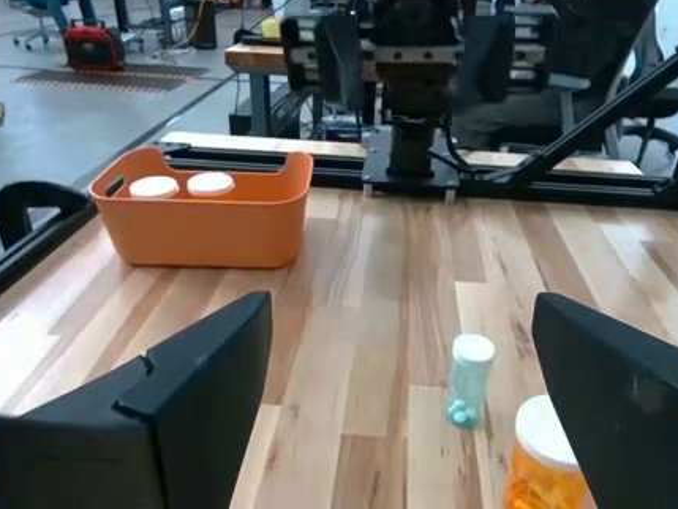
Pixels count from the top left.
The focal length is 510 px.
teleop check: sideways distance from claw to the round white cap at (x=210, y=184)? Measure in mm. 170 millimetres to the left
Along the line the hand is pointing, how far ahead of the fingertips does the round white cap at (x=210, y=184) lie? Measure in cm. ~40.9 centimetres
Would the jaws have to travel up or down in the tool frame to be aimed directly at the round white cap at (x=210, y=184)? down
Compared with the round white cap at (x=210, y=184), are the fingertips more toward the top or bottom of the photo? bottom
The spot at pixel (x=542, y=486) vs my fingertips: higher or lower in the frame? lower
